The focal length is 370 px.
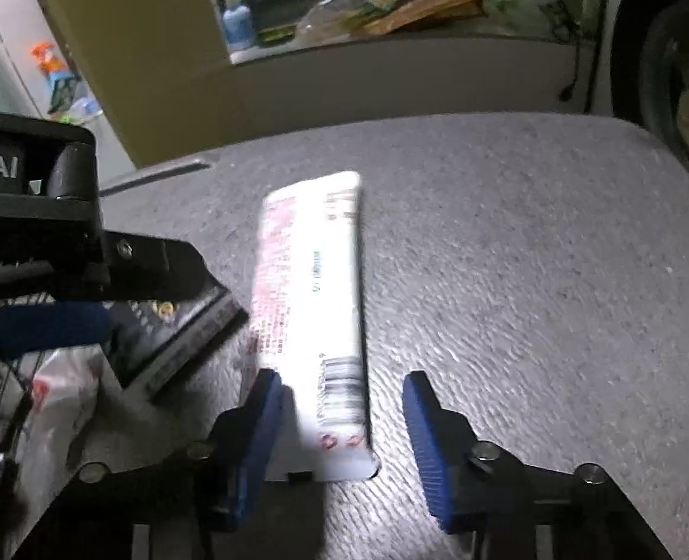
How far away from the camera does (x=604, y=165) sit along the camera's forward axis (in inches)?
7.11

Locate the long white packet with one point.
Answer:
(310, 315)

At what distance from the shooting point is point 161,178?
24.7 cm

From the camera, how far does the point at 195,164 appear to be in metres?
0.240

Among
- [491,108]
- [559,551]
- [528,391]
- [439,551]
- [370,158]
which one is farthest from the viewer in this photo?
[491,108]

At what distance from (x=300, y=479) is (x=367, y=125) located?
0.214 meters

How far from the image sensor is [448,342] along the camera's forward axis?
0.136 metres

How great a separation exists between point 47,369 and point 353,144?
0.218 metres

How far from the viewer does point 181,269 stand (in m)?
0.103

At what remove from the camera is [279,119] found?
2.416 feet

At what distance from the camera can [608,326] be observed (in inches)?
4.90

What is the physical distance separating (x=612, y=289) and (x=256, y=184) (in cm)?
20.2

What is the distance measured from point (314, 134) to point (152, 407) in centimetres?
19.5

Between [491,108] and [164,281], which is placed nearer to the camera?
[164,281]

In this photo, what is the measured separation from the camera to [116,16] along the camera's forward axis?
29.2 centimetres

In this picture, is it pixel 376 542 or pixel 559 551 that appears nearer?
pixel 559 551

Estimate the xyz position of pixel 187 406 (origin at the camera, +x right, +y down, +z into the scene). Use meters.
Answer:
(-0.065, 0.052, 0.138)

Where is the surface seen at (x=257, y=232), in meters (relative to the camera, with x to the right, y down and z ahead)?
(-0.046, -0.025, 0.190)
